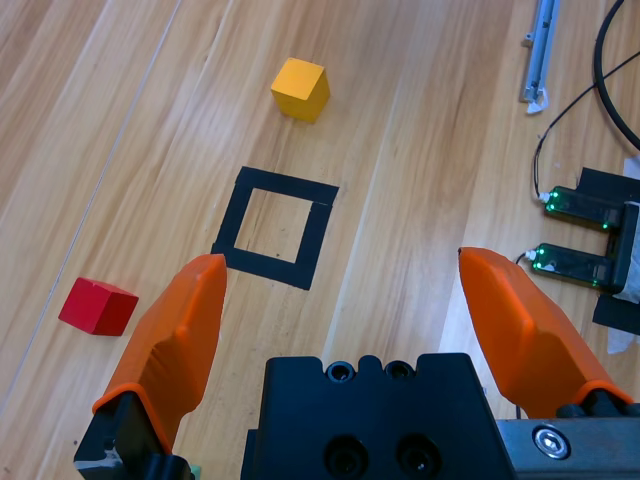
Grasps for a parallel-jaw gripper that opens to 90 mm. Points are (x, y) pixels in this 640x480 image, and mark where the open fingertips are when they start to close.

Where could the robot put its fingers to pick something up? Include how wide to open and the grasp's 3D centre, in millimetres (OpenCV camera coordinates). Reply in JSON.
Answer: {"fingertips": [[272, 107], [335, 84]], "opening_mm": 67, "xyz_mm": [-16, -148, 394]}

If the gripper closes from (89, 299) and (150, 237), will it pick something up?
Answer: No

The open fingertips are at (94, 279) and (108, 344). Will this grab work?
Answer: Yes

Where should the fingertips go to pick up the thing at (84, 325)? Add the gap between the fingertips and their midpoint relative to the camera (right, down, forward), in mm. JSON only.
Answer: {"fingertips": [[113, 264], [114, 353]], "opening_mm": 84, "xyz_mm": [-193, 61, 369]}

